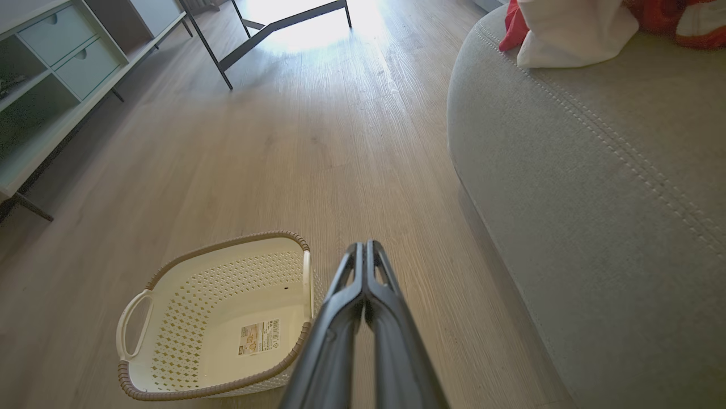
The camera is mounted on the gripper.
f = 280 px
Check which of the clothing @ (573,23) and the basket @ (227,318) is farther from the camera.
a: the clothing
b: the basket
b

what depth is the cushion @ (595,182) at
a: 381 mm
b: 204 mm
b

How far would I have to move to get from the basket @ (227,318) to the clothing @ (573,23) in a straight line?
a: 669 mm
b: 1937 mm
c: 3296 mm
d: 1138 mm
a

